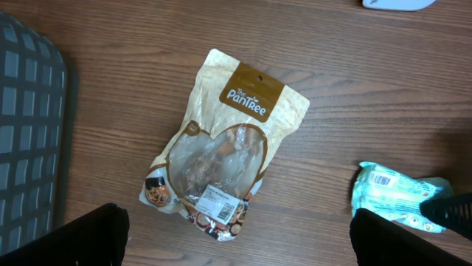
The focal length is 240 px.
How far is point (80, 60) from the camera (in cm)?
34.5
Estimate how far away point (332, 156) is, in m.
0.336
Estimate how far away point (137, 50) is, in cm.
34.2
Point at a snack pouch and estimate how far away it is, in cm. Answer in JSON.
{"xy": [246, 110], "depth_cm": 30.7}
